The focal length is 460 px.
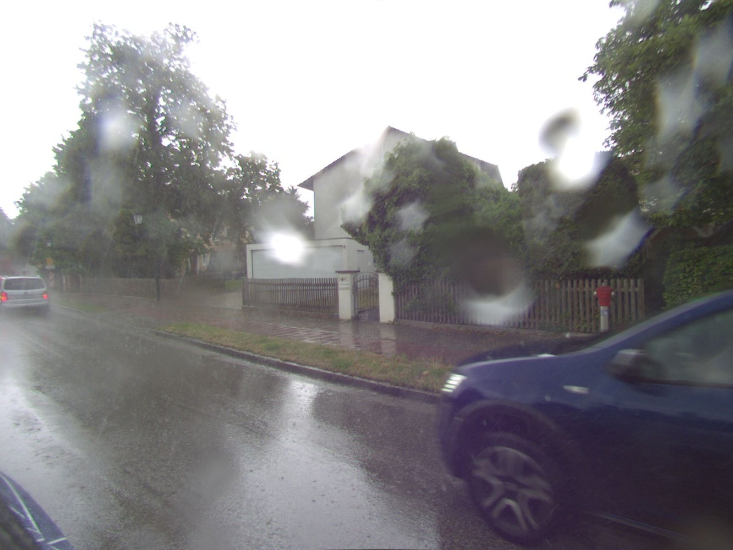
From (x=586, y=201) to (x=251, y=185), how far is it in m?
22.1

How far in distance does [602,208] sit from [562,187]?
771 millimetres

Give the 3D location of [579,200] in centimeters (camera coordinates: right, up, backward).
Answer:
(385, 131, -812)

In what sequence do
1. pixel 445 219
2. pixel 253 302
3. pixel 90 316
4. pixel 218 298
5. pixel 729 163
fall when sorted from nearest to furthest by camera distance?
pixel 729 163 < pixel 445 219 < pixel 253 302 < pixel 90 316 < pixel 218 298

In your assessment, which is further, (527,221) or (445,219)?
(445,219)

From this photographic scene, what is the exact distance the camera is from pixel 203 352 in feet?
31.5

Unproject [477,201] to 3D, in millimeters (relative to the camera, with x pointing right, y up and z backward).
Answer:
(2687, 1708, -10931)

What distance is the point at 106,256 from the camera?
29813mm

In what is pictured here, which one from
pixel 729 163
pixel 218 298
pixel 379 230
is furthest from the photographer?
pixel 218 298

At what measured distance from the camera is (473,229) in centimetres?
988

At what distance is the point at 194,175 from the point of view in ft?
99.7

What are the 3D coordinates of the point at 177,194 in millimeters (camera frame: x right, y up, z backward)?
(-12789, 5291, -31414)

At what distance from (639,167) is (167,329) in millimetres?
11844

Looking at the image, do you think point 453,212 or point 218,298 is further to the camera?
point 218,298

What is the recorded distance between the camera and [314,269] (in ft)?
79.6

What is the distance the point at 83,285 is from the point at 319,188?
19076mm

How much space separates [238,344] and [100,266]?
26.9 metres

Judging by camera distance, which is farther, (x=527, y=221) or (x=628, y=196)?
(x=527, y=221)

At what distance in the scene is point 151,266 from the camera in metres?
28.0

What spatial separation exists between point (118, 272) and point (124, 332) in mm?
19755

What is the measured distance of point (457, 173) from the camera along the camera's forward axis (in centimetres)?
1109

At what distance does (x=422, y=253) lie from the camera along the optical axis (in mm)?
10584

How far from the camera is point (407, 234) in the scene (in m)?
10.9
